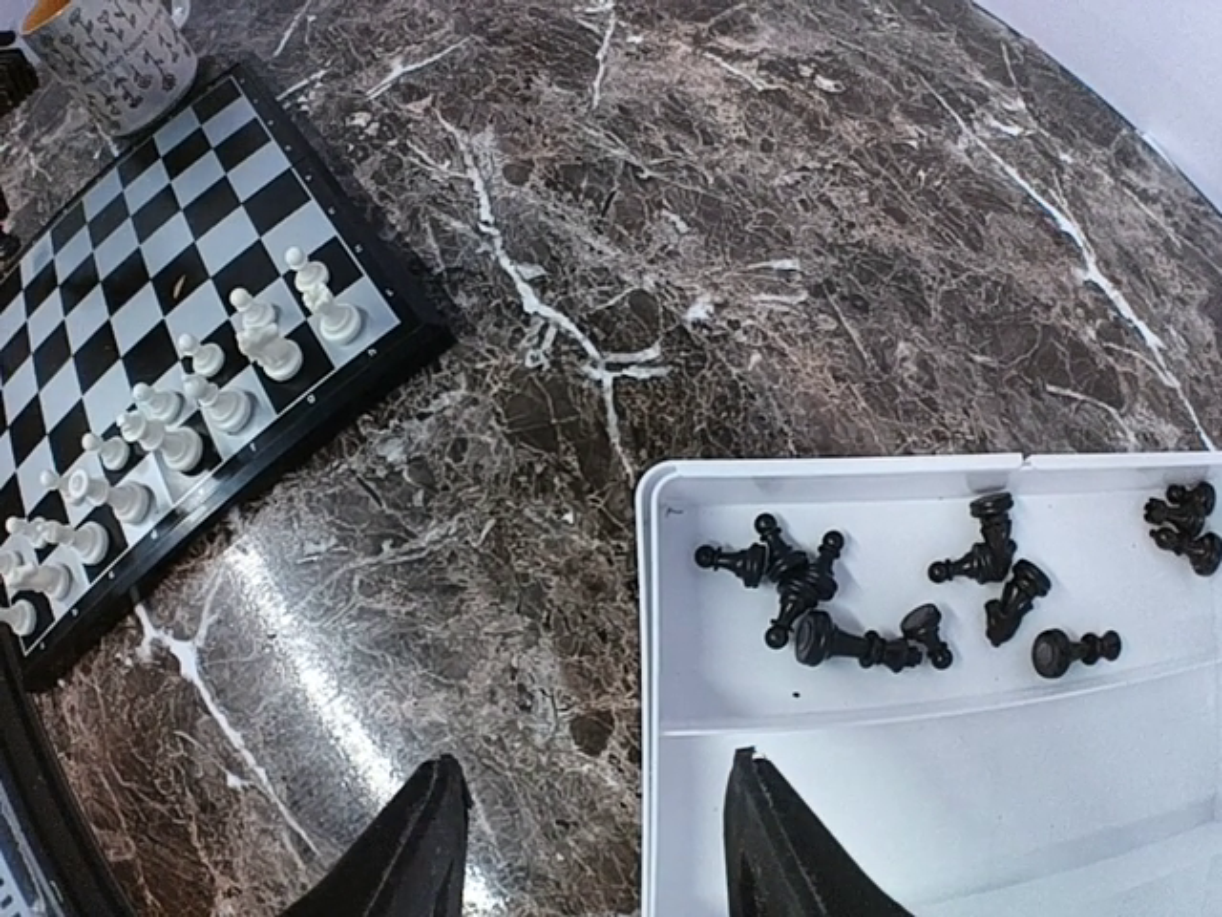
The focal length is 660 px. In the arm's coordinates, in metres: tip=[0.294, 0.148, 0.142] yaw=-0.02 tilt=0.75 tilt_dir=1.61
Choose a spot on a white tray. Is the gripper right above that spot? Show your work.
White tray: at (986, 788)
Going straight down, the gripper lands at: (621, 719)
Offset right in the image ≈ 0.137 m
Offset up in the image ≈ -0.038 m
Image right, in the arm's axes = (cos(yaw), sin(yaw)) = (cos(-0.02), sin(-0.02)) = (1.000, -0.020)
Image up, in the arm's axes = (-sin(yaw), cos(yaw)) = (0.020, 1.000)
Move = offset right * image right + offset up * image up = 0.137 * (1.000, -0.020) + (-0.038) * (0.020, 1.000) = (0.136, -0.041) m
Target = tip + move = (0.294, 0.148) + (0.136, -0.041) = (0.430, 0.107) m
Distance to move = sqrt(0.136^2 + (-0.041)^2) = 0.142 m
Lined up (within 0.02 m)? 0.142 >= 0.02, so no
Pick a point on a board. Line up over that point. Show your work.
Board: at (193, 218)
Going straight down, the gripper lands at: (621, 719)
Offset right in the image ≈ -0.220 m
Offset up in the image ≈ 0.232 m
Image right, in the arm's axes = (cos(yaw), sin(yaw)) = (cos(-0.02), sin(-0.02)) = (1.000, -0.020)
Image up, in the arm's axes = (-sin(yaw), cos(yaw)) = (0.020, 1.000)
Move = offset right * image right + offset up * image up = -0.220 * (1.000, -0.020) + 0.232 * (0.020, 1.000) = (-0.215, 0.236) m
Target = tip + move = (0.294, 0.148) + (-0.215, 0.236) = (0.079, 0.384) m
Distance to move = sqrt((-0.215)^2 + 0.236^2) = 0.319 m
Lined up before the move (within 0.02 m)? 0.319 >= 0.02, so no
